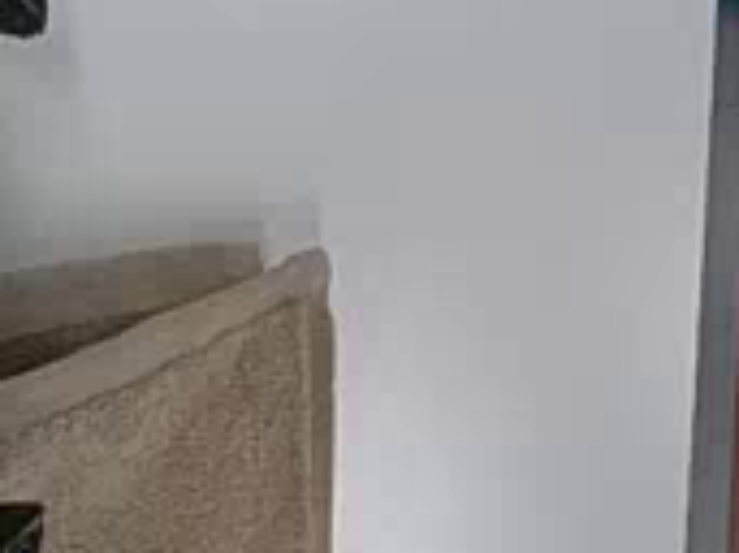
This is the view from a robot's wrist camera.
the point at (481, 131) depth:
30.4 centimetres
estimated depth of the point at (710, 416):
213.9 centimetres
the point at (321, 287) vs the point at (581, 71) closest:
the point at (321, 287)
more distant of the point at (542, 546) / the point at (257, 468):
the point at (542, 546)
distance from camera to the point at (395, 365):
29.8 centimetres
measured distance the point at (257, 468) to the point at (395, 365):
5.6 centimetres
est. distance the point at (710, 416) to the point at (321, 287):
206.7 centimetres
